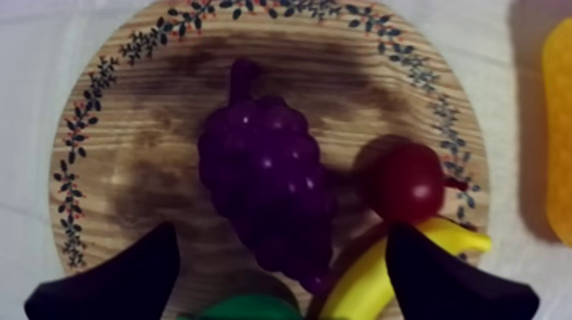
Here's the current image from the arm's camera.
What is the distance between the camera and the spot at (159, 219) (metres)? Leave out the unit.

0.199

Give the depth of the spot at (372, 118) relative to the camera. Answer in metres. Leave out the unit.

0.200

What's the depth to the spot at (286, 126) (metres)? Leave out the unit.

0.154

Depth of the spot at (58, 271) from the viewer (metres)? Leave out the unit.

0.199

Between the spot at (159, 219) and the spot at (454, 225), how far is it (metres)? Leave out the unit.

0.185

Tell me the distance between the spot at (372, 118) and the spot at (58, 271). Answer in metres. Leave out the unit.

0.258

